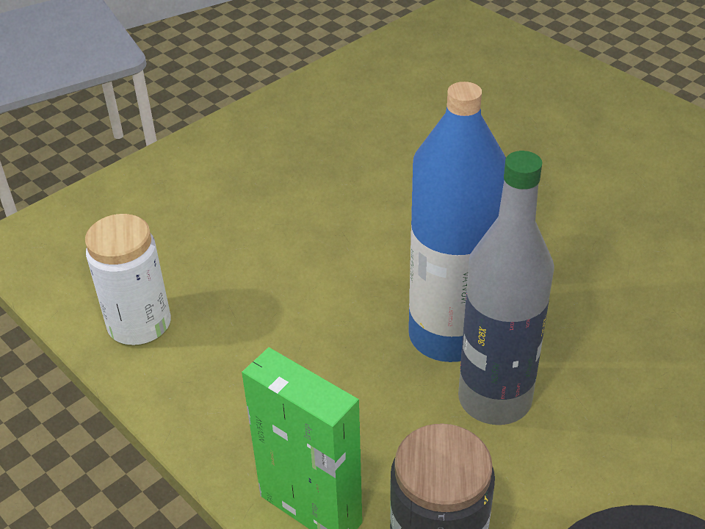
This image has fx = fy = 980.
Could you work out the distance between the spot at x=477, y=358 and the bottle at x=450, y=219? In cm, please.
My estimate is 13.5 cm.

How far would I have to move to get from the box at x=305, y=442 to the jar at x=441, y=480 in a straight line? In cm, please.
Straight line: 11.6 cm.

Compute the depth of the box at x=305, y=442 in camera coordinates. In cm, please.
It's about 81.0 cm away.

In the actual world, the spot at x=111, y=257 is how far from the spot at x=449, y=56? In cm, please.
roughly 70.8 cm

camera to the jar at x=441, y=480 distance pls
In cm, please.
Approximately 80.8 cm.

